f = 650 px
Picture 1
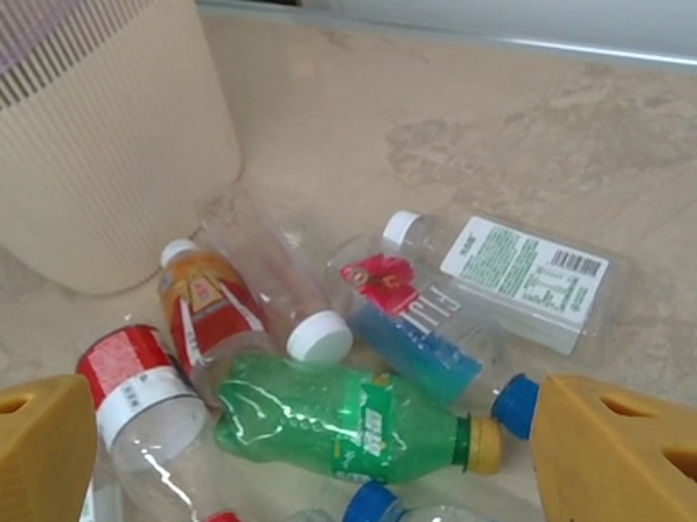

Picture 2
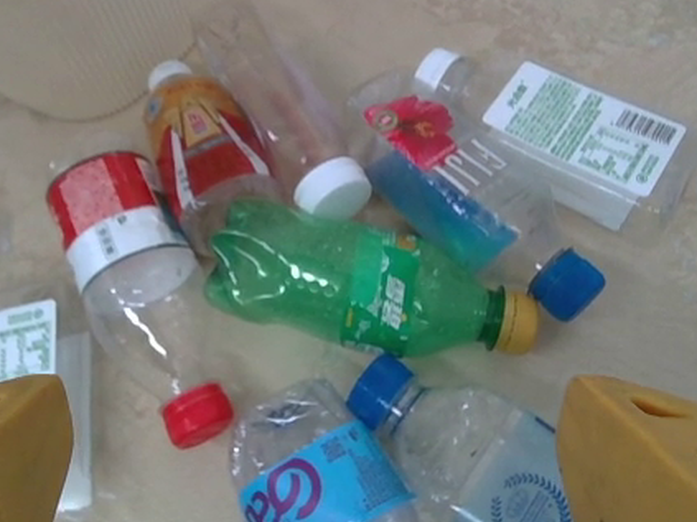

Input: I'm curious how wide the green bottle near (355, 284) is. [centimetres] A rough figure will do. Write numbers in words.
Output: Six centimetres.
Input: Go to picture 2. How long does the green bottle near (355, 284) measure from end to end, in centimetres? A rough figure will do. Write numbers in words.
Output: Fifteen centimetres.
